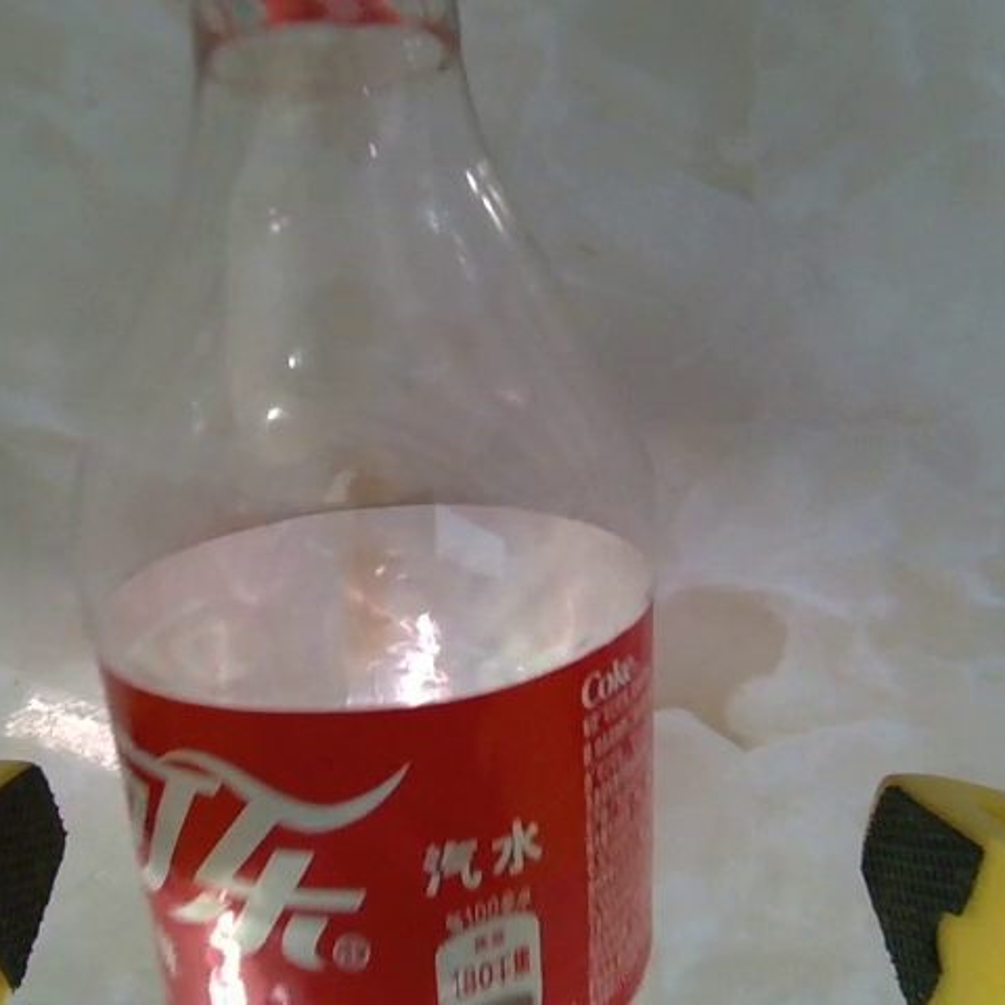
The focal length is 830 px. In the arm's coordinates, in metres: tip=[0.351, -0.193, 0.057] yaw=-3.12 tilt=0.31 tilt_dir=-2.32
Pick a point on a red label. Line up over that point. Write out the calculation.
Red label: at (382, 840)
Going straight down, the gripper lands at: (460, 809)
Offset right in the image ≈ -0.012 m
Offset up in the image ≈ 0.012 m (measured in the arm's xy plane; from this camera angle, the point appears below the landing spot)
Image right, in the arm's axes = (cos(yaw), sin(yaw)) = (cos(-3.12), sin(-3.12)) = (-1.000, -0.022)
Image up, in the arm's axes = (-sin(yaw), cos(yaw)) = (0.022, -1.000)
Move = offset right × image right + offset up × image up = -0.012 × (-1.000, -0.022) + 0.012 × (0.022, -1.000) = (0.012, -0.012) m
New position = tip + move = (0.351, -0.193) + (0.012, -0.012) = (0.363, -0.205) m
Distance to move = √(0.012² + (-0.012)²) = 0.017 m
Lined up already (within 0.02 m)? 0.017 < 0.02, so yes
